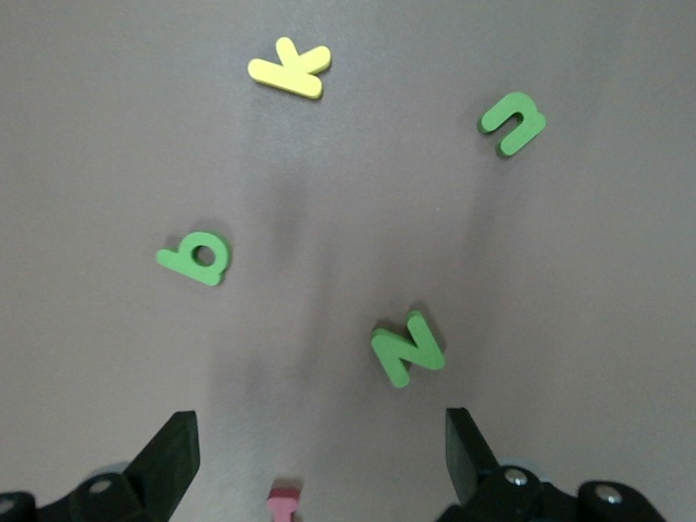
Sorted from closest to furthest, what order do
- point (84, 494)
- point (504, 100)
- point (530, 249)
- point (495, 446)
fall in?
point (84, 494) < point (504, 100) < point (530, 249) < point (495, 446)

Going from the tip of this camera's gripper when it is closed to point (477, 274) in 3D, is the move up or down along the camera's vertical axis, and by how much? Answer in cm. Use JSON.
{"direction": "up", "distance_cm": 5.4}

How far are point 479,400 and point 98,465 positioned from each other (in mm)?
212

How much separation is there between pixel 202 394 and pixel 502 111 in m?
0.21

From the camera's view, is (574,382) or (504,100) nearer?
(504,100)

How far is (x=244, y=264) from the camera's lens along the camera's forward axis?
21.1 cm

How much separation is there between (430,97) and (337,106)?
0.04 m

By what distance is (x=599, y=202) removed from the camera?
0.21 m

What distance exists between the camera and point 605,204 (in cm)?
20.7

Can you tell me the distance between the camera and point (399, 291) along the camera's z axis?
0.703ft

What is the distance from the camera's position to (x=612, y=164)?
204mm

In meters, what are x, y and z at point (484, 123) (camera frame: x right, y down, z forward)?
(0.062, -0.064, 0.192)

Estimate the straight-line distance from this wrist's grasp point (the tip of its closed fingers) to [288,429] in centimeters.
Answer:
7.5

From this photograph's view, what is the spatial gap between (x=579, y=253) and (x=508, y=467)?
140mm

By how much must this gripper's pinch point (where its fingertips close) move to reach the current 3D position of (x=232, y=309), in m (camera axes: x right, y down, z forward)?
(-0.049, -0.036, 0.051)

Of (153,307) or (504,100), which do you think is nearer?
(504,100)

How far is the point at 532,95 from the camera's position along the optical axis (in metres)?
0.20

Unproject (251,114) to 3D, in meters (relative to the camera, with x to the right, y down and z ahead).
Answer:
(-0.046, -0.070, 0.197)

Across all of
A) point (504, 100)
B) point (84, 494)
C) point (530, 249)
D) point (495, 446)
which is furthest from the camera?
point (495, 446)

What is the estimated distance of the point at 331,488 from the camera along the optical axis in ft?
0.77

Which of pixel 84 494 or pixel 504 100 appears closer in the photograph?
pixel 84 494

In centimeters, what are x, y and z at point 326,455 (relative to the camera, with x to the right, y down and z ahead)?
(-1.3, 10.6, 23.1)

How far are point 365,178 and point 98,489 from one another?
0.16 m

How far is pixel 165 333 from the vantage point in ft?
0.71

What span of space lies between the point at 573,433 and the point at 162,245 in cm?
24.1

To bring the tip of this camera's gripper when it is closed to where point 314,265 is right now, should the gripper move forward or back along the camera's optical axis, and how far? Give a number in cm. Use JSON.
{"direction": "forward", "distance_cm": 4.7}

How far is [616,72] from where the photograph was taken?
19.6 centimetres
